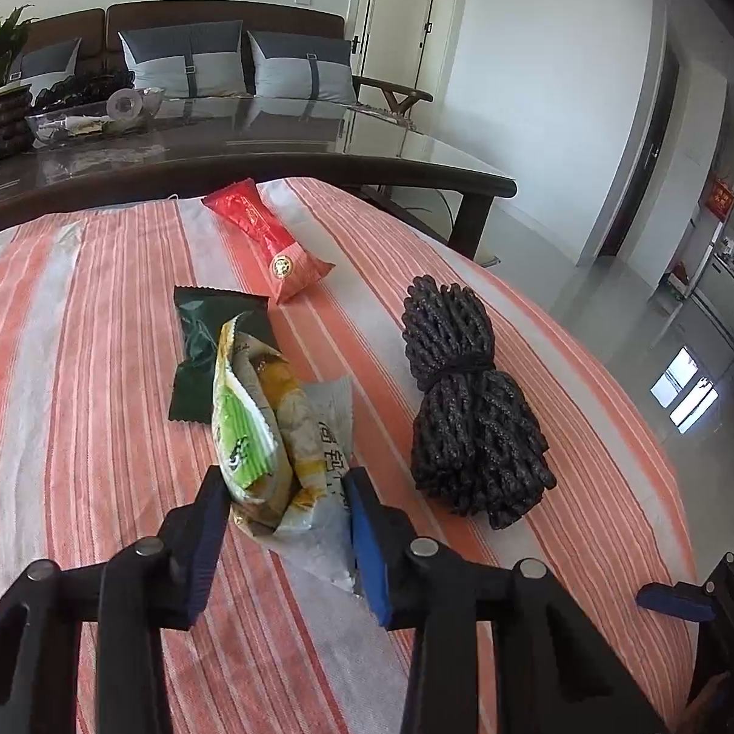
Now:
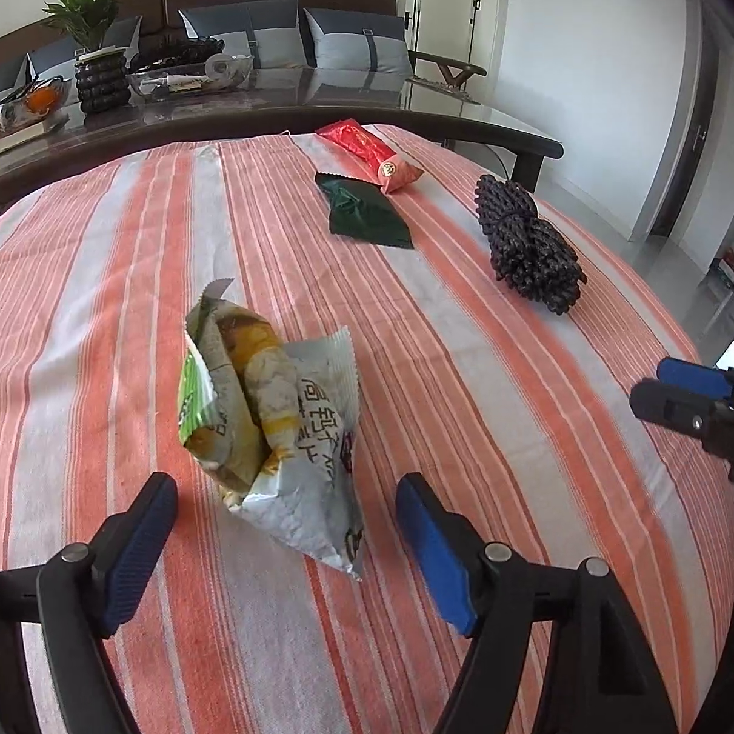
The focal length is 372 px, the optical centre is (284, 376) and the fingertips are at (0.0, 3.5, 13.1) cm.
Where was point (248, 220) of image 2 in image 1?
[73, 379]
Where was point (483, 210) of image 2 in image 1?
[414, 345]
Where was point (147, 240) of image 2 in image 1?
out of view
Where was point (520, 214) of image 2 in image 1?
[470, 366]
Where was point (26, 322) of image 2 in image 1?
out of view
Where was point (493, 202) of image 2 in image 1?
[429, 334]
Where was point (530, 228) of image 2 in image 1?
[482, 399]
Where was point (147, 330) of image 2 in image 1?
out of view
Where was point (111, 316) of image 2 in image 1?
out of view
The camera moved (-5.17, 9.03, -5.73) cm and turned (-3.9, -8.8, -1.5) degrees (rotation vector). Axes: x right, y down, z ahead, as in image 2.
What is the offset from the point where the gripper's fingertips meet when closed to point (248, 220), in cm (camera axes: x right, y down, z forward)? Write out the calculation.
Same point in image 1: (73, 379)
Lens distortion: too large to triangulate
Depth ≈ 22.7 cm
Right of the camera ≈ -2.4 cm
Down from the camera ≈ -10.2 cm
Offset = (right, down, depth) - fingertips = (-2.4, -10.2, 22.7) - (0.0, 3.5, 13.1) = (-2.4, -13.7, 9.6) cm
Would the fingertips close on that exact spot? no
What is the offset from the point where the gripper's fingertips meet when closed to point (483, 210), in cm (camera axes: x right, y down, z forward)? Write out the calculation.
Same point in image 1: (414, 345)
Lens distortion: too large to triangulate
Depth ≈ 21.2 cm
Right of the camera ≈ 13.8 cm
Down from the camera ≈ -11.5 cm
Offset = (right, down, depth) - fingertips = (13.8, -11.5, 21.2) - (0.0, 3.5, 13.1) = (13.8, -15.0, 8.1) cm
Would the fingertips close on that exact spot? no
